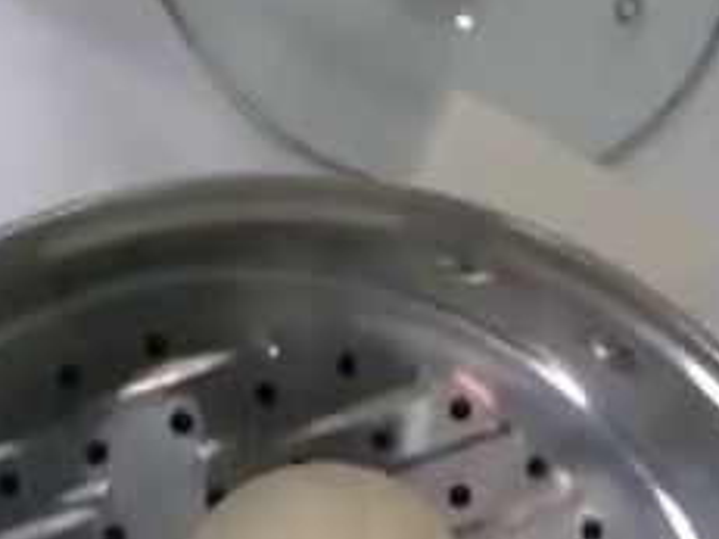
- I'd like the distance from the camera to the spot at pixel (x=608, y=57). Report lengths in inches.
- I'd say 19.6 in.
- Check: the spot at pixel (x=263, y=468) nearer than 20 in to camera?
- Yes
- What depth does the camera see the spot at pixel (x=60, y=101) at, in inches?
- Depth: 17.3 in.
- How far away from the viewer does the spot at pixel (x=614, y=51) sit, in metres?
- I'd say 0.499 m.
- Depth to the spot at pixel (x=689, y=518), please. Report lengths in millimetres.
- Close to 270 mm.
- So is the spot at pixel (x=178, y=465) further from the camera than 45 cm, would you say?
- No
